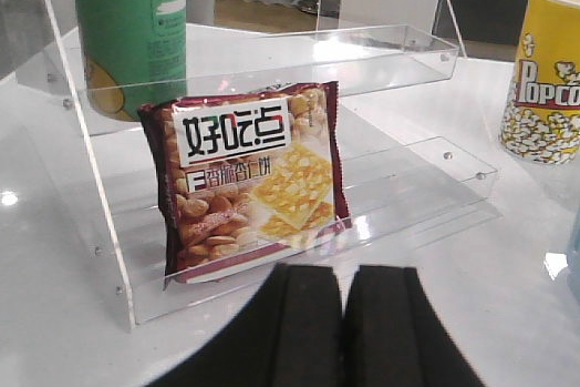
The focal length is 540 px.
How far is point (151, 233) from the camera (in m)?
0.42
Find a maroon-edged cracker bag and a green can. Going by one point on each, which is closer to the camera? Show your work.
Maroon-edged cracker bag: at (251, 186), depth ≈ 36.9 cm
Green can: at (131, 20), depth ≈ 33.1 cm
Comparison: 33.1 < 36.9
Closer to the camera: green can
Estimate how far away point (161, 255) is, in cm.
40.2
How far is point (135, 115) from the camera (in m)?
0.36
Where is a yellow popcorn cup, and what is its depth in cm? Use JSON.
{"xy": [569, 71], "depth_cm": 55.0}
